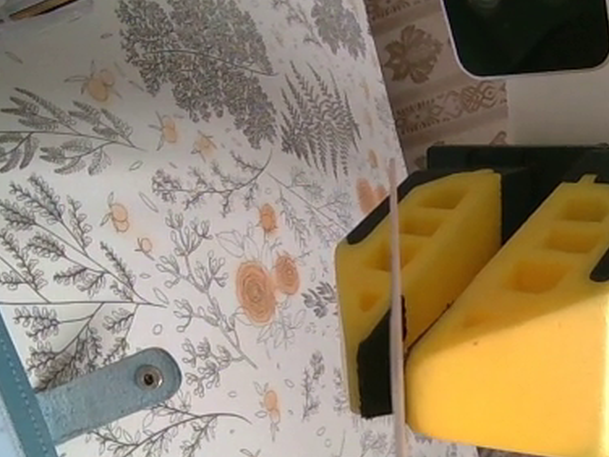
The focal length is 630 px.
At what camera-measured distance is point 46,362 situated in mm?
256

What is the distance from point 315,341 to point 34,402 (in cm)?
22.5

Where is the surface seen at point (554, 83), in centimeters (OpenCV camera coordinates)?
(6.3, -3.7, 15.5)

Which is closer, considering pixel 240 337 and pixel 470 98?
pixel 240 337

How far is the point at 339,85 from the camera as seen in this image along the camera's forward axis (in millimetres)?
590

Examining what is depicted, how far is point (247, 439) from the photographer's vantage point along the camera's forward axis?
34.6 centimetres

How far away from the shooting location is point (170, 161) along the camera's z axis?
355 millimetres

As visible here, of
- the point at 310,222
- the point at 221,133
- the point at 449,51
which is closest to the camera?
the point at 221,133

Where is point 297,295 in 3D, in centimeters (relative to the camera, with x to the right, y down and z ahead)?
(-0.4, 4.6, 43.1)

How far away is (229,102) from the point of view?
1.378 ft

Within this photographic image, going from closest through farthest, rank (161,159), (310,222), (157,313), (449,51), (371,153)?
(157,313) < (161,159) < (310,222) < (371,153) < (449,51)

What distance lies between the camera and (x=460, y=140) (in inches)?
28.86

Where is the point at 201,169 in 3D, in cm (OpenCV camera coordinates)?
(-5.7, -3.3, 37.5)

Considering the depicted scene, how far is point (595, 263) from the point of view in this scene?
0.099 meters

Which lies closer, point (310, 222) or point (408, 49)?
point (310, 222)

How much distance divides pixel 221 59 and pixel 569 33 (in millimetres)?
311

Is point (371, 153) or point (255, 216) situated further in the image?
point (371, 153)

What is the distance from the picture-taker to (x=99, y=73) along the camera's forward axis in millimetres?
325

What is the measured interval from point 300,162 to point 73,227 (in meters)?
0.226

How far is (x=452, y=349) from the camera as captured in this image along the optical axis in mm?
96

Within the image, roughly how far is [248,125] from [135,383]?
225 millimetres

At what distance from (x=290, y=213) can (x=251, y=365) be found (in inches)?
4.89

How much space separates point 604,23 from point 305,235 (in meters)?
0.336
